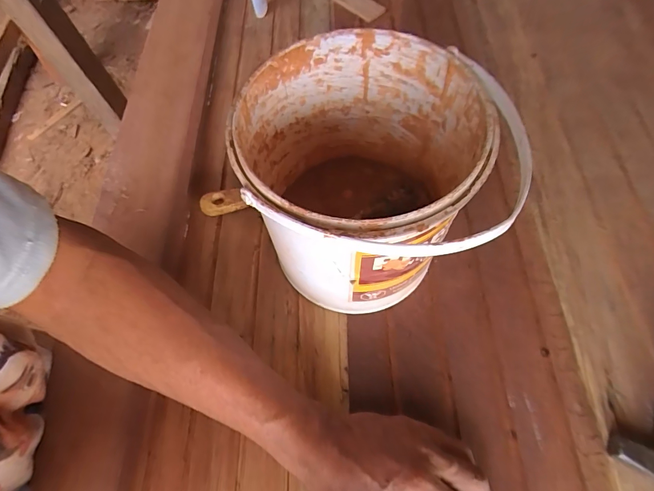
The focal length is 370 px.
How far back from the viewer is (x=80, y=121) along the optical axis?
5.334 ft

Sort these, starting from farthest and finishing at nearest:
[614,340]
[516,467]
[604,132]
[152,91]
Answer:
1. [152,91]
2. [604,132]
3. [614,340]
4. [516,467]

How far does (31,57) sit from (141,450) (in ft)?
7.252

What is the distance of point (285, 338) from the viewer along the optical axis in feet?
1.246

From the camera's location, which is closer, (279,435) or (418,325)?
(279,435)

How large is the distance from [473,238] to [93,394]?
1.222 feet

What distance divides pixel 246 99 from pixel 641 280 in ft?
1.401

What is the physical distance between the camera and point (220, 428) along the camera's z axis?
343 mm

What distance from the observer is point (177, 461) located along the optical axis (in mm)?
332

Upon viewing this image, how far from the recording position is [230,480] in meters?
0.327

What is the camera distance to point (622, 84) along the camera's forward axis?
0.502 m

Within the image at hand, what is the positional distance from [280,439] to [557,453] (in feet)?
0.790

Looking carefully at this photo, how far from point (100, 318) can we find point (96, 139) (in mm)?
1616

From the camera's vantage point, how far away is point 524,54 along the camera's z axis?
0.538m

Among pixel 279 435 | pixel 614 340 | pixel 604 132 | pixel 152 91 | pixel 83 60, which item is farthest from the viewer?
pixel 83 60

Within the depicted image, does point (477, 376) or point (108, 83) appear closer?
point (477, 376)

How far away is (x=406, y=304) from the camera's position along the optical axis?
386 millimetres

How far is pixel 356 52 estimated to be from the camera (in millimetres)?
305

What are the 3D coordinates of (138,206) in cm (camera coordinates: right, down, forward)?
(-23.1, -4.8, 45.4)

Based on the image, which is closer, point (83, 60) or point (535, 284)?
point (535, 284)

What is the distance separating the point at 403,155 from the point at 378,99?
70mm

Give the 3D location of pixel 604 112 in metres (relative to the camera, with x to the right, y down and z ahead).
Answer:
(0.357, -0.171, 0.476)

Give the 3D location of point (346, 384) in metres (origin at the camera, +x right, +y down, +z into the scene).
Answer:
(0.019, 0.135, 0.360)
